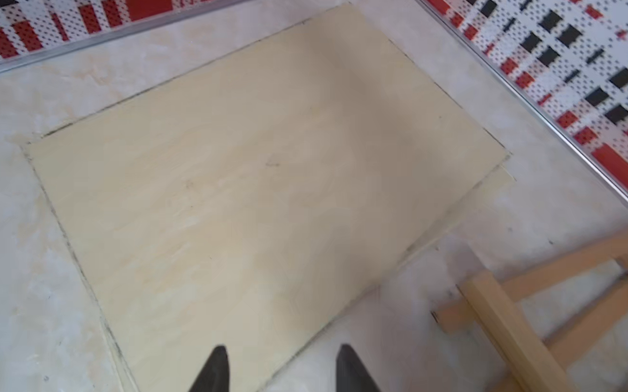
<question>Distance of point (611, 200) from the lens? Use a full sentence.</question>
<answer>Point (611, 200) has a depth from the camera of 45.0 centimeters.</answer>
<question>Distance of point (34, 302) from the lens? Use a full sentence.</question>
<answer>Point (34, 302) has a depth from the camera of 24.6 centimeters.</answer>
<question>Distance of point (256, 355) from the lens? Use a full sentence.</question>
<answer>Point (256, 355) has a depth from the camera of 26.9 centimeters.</answer>
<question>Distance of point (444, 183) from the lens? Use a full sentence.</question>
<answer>Point (444, 183) has a depth from the camera of 39.5 centimeters.</answer>
